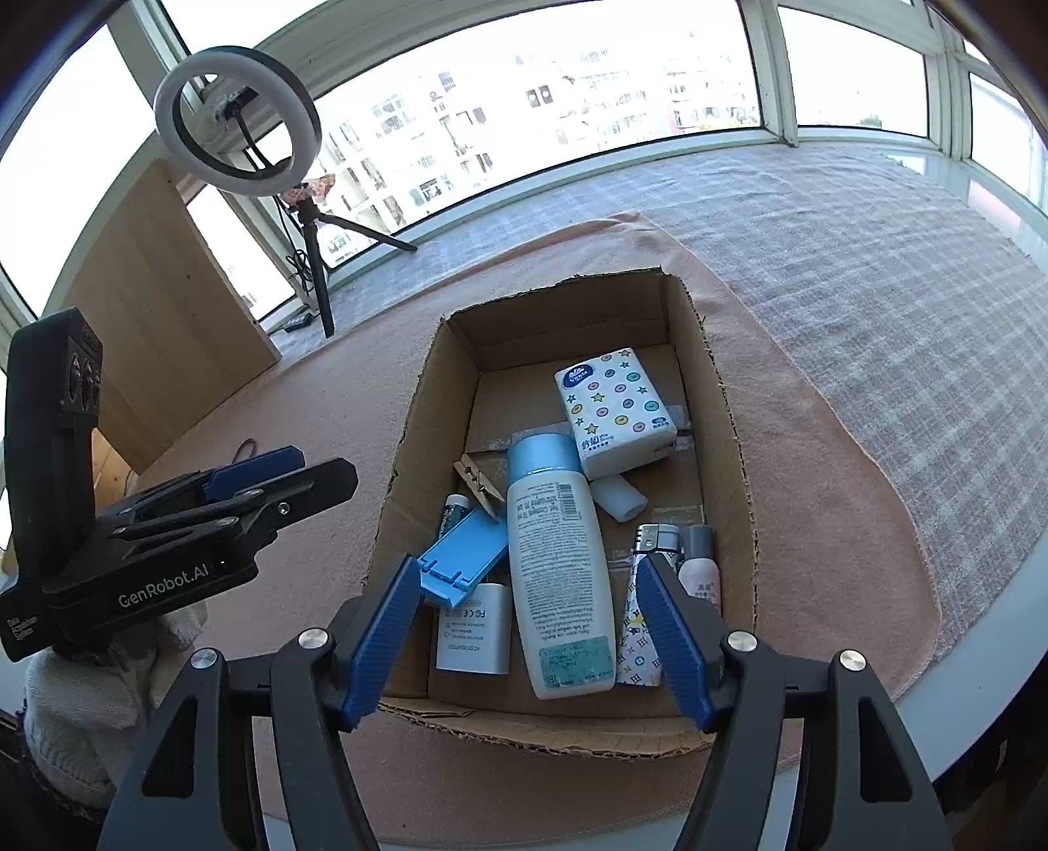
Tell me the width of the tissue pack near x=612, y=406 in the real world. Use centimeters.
5.3 centimeters
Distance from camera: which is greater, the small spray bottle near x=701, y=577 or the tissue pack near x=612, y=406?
The tissue pack
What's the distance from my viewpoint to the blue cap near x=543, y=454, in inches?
8.9 inches
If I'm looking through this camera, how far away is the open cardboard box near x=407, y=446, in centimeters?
22.8 centimeters
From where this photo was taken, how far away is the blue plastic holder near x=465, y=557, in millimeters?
208 millimeters
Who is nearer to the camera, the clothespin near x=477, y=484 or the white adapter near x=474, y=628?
The white adapter
